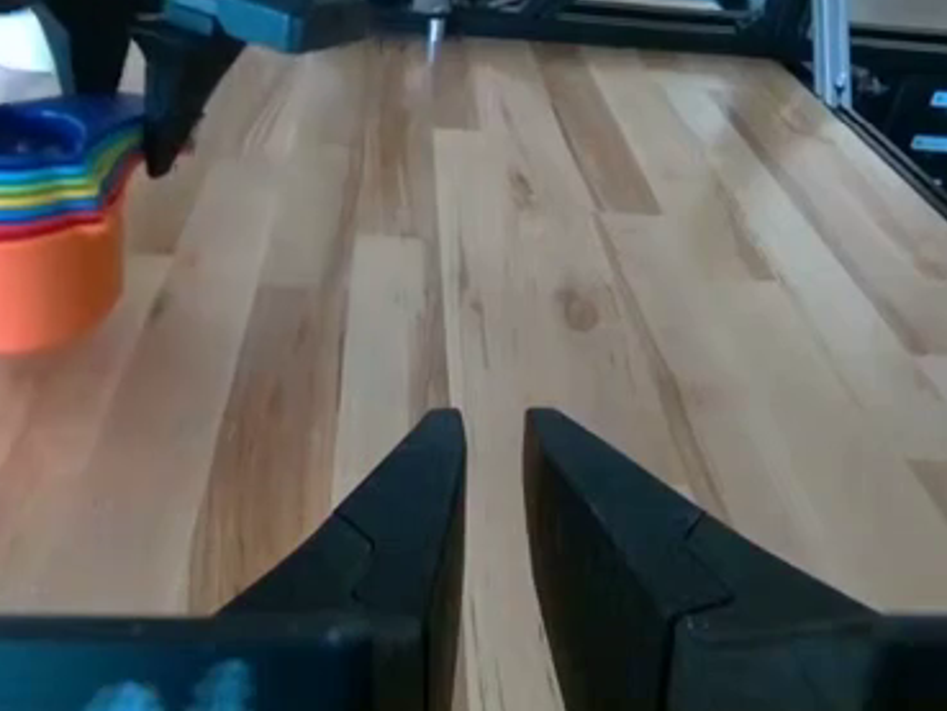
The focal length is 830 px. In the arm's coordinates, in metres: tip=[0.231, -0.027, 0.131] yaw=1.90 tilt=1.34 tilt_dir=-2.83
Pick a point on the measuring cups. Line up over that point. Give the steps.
Measuring cups: pixel (3, 222)
Spot straight below the gripper: below the image
Error right in the image: about -0.148 m
Error up in the image: about 0.166 m
Image right, in the arm's axes = (cos(yaw), sin(yaw)) = (cos(1.90), sin(1.90)) = (-0.323, 0.946)
Image up, in the arm's axes = (-sin(yaw), cos(yaw)) = (-0.946, -0.323)
Move = error right * image right + error up * image up = -0.148 * (-0.323, 0.946) + 0.166 * (-0.946, -0.323) = (-0.109, -0.194) m
New position = tip + move = (0.231, -0.027) + (-0.109, -0.194) = (0.122, -0.221) m
Length of the move = sqrt((-0.109)^2 + (-0.194)^2) = 0.223 m
Lined up before the move (within 0.02 m)? 0.223 >= 0.02, so no
